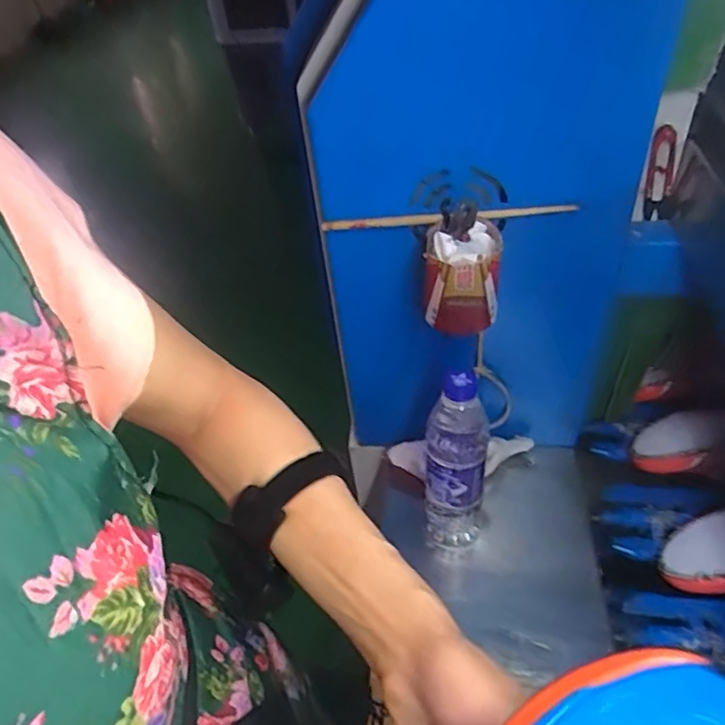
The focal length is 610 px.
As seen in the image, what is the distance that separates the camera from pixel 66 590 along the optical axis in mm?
201

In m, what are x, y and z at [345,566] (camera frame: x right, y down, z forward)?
(-0.010, 0.119, 0.360)

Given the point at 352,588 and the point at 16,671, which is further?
the point at 352,588

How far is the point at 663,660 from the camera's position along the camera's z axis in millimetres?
245

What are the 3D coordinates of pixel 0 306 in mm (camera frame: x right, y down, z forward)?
(-112, -17, 190)

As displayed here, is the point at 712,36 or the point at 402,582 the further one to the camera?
the point at 712,36

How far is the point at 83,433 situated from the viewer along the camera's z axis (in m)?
0.232

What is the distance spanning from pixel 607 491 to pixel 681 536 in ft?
0.304

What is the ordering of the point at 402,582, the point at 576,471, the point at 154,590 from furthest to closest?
1. the point at 576,471
2. the point at 402,582
3. the point at 154,590

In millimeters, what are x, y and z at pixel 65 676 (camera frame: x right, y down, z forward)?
(-94, 100, 195)

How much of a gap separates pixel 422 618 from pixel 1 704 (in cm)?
21.0

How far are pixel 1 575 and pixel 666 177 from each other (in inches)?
22.37

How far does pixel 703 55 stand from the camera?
471 mm

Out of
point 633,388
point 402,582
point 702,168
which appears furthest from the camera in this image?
point 633,388

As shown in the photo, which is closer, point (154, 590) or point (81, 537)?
point (81, 537)

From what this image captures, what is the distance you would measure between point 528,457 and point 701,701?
515 mm

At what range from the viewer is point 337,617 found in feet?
1.188

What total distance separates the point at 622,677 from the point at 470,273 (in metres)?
0.334

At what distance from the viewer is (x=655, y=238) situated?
56.3cm

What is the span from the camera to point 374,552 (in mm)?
363

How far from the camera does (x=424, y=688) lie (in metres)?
0.312

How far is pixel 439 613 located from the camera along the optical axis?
33.3cm

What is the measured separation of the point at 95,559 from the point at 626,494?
670mm
